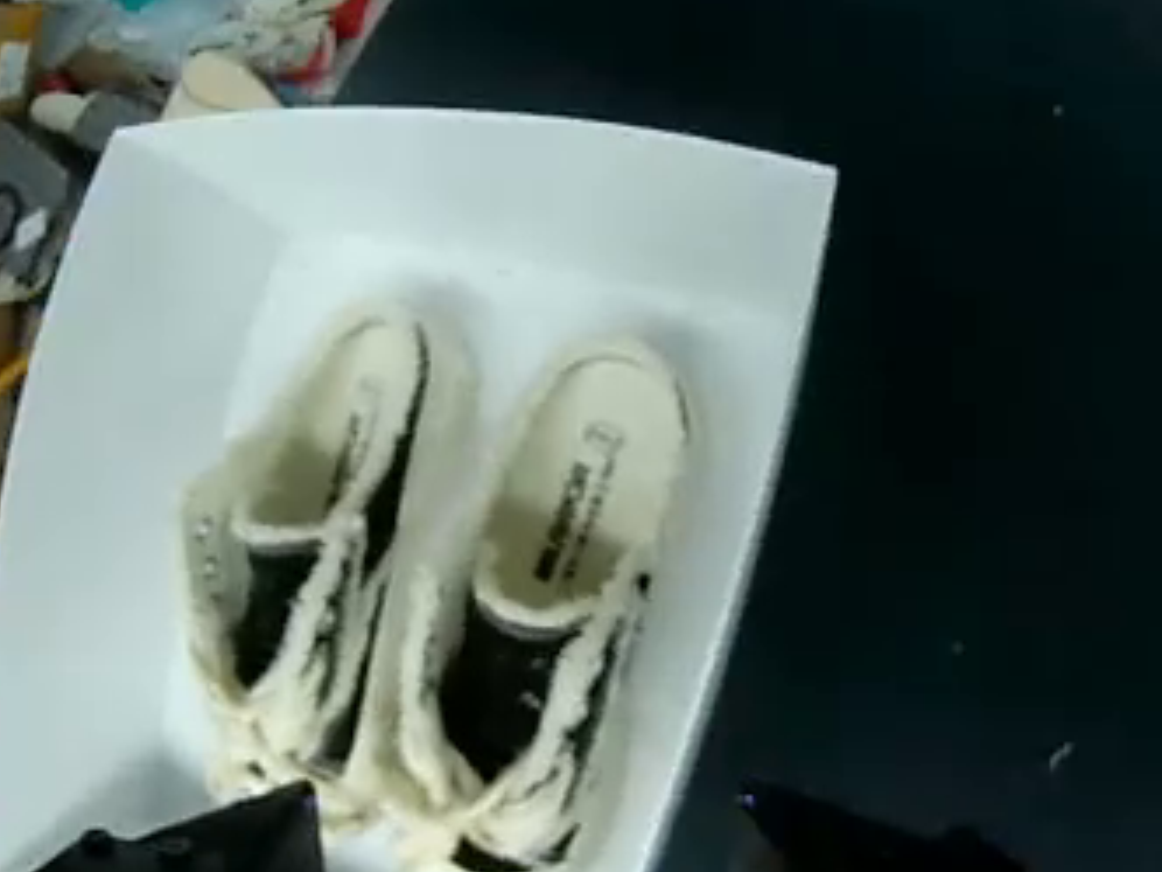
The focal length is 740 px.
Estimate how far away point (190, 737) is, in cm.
39.7
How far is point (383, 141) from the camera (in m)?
0.235
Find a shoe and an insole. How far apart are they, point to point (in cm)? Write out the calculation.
Shoe: pixel (516, 635), depth ~ 25.5 cm
Insole: pixel (586, 488), depth ~ 29.9 cm
Offset across the image ~ 6.0 cm
Depth offset = 29.9 - 25.5 = 4.4 cm
Distance = sqrt(offset across the image**2 + depth offset**2) = sqrt(6.0**2 + 4.4**2) = 7.4 cm
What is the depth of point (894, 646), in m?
0.288
